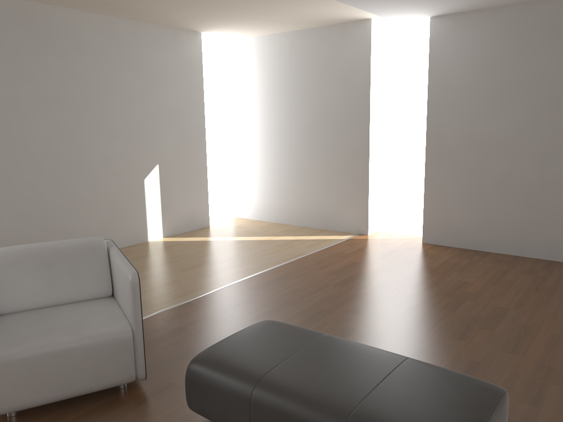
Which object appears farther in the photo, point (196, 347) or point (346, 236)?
point (346, 236)

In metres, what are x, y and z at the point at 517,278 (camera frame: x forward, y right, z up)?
(4.36, 2.11, -0.61)

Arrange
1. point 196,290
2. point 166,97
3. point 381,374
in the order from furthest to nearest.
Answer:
point 166,97
point 196,290
point 381,374

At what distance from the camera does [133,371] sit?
8.41 feet

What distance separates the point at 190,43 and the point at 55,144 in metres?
2.27

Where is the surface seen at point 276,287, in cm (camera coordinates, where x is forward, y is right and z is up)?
(425, -4, -66)

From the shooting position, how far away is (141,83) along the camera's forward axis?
18.7 ft

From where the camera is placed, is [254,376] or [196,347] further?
[196,347]

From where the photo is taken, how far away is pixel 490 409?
1.83 meters

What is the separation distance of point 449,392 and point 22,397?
1944 millimetres

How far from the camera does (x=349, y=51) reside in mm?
5907

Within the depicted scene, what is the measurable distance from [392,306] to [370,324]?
15.7 inches

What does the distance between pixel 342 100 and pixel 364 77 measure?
0.39 meters

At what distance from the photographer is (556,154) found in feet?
15.6

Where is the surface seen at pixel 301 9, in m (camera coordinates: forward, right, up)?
(5.18, 0.21, 2.14)

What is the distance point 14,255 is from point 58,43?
293 cm

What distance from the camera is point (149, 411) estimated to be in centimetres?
243

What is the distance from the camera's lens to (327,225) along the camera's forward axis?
255 inches

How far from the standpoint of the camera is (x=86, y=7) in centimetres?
493

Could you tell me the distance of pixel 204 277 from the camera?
4.54 metres

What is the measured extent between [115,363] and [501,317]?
264 centimetres

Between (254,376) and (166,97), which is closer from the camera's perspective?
(254,376)

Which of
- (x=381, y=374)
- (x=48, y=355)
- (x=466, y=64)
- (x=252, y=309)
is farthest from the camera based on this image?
(x=466, y=64)
